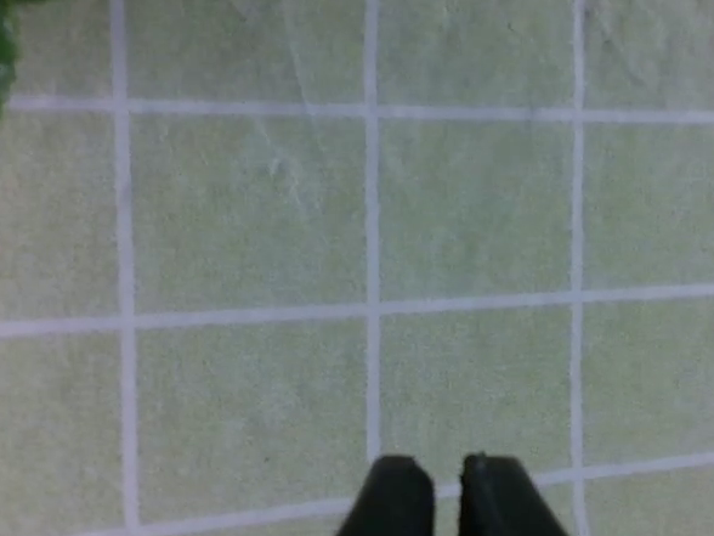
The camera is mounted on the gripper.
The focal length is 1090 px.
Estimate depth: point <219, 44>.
Somewhere near 20.8 centimeters.
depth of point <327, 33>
That's 21.5 centimeters.
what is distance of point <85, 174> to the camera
It's roughly 20.2 centimeters from the lens.
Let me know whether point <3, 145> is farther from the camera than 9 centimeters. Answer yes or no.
Yes
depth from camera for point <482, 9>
Roughly 22.6 centimeters from the viewpoint.
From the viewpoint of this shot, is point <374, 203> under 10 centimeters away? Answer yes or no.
No
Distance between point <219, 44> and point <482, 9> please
About 5.6 centimeters, straight-line.
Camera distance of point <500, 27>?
22.7 centimeters.
